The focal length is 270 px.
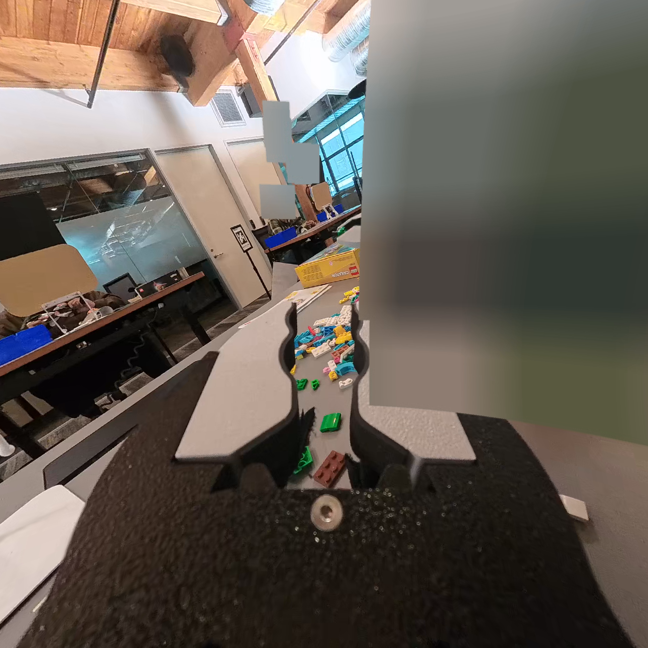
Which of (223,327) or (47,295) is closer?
(47,295)

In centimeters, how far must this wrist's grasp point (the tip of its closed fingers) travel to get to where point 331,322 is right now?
27.8

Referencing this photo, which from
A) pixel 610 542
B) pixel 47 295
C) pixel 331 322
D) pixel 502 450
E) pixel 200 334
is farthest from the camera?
pixel 200 334

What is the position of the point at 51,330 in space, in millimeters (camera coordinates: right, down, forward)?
(-1475, 37, 1473)

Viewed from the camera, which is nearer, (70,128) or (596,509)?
(596,509)

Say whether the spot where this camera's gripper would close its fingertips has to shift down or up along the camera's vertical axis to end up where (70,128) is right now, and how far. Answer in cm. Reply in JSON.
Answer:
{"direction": "up", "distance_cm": 213.1}

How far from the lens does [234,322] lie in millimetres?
3885

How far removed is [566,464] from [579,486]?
12 mm

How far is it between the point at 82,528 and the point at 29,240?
1696 mm

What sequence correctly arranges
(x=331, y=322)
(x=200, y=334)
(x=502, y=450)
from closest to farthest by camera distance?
(x=502, y=450), (x=331, y=322), (x=200, y=334)

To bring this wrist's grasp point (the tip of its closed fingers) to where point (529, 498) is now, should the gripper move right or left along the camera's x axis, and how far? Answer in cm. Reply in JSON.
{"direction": "right", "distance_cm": 4.2}

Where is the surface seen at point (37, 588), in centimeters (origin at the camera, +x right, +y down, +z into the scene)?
(-21.6, 19.9, 20.5)

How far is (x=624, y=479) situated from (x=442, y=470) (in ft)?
0.449

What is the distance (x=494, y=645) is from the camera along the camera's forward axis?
37 mm

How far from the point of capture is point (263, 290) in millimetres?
4812

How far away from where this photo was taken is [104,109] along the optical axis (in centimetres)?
320.8

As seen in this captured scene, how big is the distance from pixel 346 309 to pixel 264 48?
5.740 m

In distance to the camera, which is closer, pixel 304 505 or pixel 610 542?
pixel 304 505

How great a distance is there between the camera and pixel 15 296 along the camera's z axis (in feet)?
3.801

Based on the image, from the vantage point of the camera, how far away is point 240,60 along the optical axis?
3268mm

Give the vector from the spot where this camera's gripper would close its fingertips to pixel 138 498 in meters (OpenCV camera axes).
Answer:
(-0.037, 0.044, -0.089)

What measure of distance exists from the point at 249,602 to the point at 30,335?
195.2cm

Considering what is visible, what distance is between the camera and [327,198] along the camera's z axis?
291.3 cm

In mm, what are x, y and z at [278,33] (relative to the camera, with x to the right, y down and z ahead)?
(-668, -4278, 4000)

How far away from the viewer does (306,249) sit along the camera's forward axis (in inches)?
114.84

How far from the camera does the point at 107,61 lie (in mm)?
3162

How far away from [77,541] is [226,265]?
462.1cm
